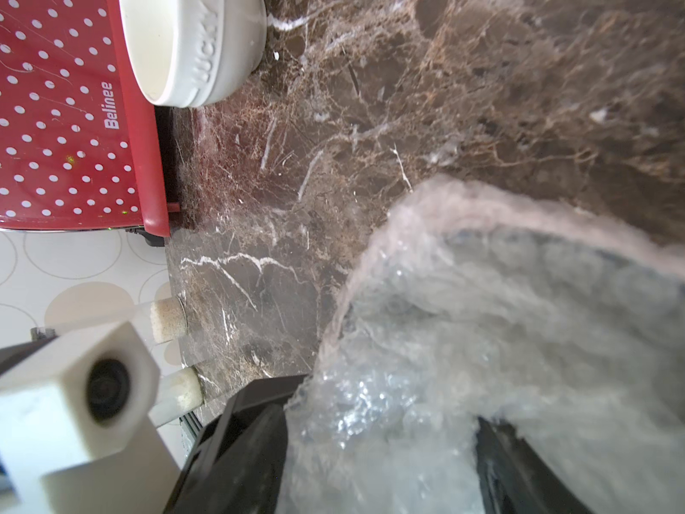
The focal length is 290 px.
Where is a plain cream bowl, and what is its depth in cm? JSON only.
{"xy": [195, 43], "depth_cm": 15.2}
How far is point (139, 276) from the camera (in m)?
0.50
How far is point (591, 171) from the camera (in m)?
0.10
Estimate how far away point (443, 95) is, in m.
0.12
